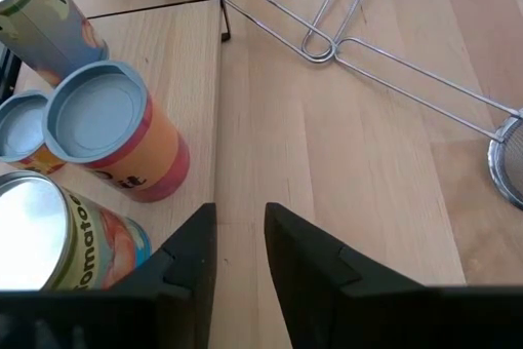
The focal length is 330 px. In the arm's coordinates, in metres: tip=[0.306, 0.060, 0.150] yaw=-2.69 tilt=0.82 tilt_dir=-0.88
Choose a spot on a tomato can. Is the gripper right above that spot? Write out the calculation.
Tomato can: pixel (34, 239)
Spot straight below the gripper: (282, 274)
Gap right in the picture ≈ -0.099 m
Gap up in the picture ≈ 0.002 m
Picture right, in the arm's axes = (cos(yaw), sin(yaw)) = (cos(-2.69), sin(-2.69)) = (-0.900, -0.436)
Picture up, in the arm's axes = (-sin(yaw), cos(yaw)) = (0.436, -0.900)
Move = gap right × picture right + gap up × picture up = -0.099 × (-0.900, -0.436) + 0.002 × (0.436, -0.900) = (0.090, 0.041) m
Target = tip + move = (0.306, 0.060) + (0.090, 0.041) = (0.396, 0.101) m
Length of the move = √(0.090² + 0.041²) = 0.099 m
Lined up (within 0.02 m)? 0.099 ≥ 0.02, so no
